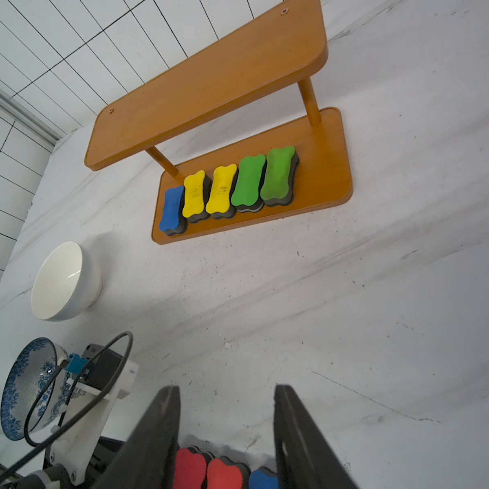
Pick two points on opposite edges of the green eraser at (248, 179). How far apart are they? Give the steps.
Actual size ≈ 7.4 cm
Edge pixels: (246, 211), (250, 156)
Apparent size = √((250 - 246)² + (211 - 156)²) = 55 px
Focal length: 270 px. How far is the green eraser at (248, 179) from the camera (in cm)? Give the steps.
Depth = focal length · actual size / apparent size = 270 · 7.4 / 55 = 36.3 cm
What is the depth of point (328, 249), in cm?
30.3
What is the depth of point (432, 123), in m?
0.300
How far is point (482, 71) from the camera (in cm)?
29.5
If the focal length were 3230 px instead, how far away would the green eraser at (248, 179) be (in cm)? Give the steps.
Depth = focal length · actual size / apparent size = 3230 · 7.4 / 55 = 434.6 cm
